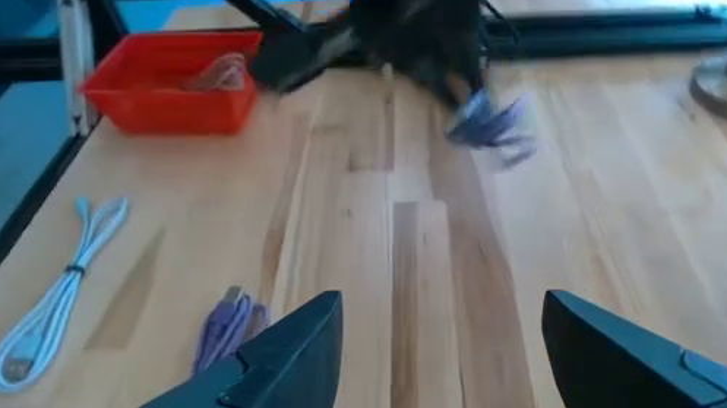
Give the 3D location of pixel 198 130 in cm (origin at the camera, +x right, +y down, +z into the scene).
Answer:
(-16.5, -7.3, 49.7)

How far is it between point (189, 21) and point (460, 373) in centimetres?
60.5

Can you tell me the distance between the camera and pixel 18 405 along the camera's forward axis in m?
0.317

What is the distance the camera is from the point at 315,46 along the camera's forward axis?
0.258 metres

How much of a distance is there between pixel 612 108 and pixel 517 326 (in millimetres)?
279

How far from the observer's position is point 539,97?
49.1 cm

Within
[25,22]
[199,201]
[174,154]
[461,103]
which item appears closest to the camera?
[461,103]

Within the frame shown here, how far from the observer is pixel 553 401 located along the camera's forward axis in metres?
0.276

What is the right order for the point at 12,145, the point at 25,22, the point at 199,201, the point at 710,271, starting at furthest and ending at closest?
the point at 25,22 → the point at 12,145 → the point at 199,201 → the point at 710,271

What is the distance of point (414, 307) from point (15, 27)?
3.057 meters

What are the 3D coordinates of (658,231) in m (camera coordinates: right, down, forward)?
(0.235, 0.022, 0.354)

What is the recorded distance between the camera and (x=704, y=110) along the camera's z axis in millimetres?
450

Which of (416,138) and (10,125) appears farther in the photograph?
(10,125)

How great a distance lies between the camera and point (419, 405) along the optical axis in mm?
285

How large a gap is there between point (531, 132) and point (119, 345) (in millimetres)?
392

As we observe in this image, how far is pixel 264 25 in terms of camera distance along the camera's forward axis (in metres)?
0.538

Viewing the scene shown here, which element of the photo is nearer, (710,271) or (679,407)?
(679,407)

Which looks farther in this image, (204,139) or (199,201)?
(204,139)

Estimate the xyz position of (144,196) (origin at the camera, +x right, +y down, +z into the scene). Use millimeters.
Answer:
(-196, -6, 446)

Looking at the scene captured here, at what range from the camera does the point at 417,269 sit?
1.167 feet

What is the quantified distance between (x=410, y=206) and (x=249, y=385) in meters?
0.344

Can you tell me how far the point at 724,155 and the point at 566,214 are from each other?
171 millimetres

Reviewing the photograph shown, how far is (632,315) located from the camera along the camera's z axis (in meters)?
0.308
